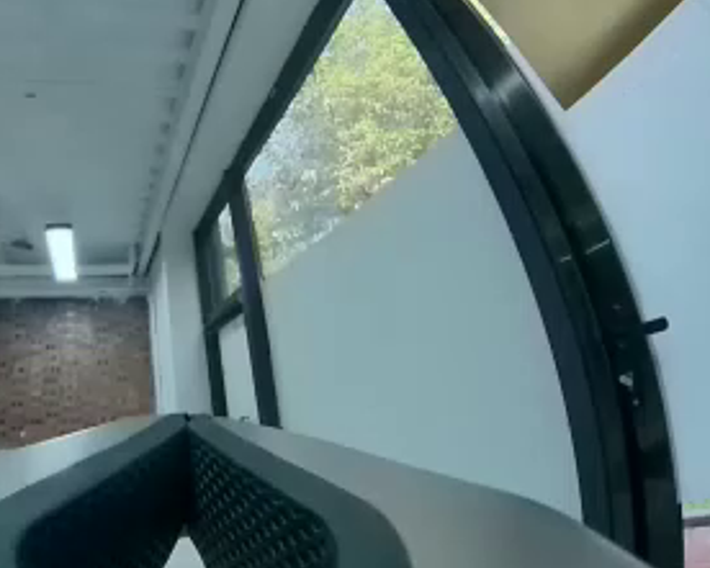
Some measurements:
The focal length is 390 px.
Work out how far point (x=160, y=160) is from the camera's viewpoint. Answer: 9.3 feet
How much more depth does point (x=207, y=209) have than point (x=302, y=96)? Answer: 4.0 feet
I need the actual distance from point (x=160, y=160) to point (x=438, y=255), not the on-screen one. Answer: 8.0 feet
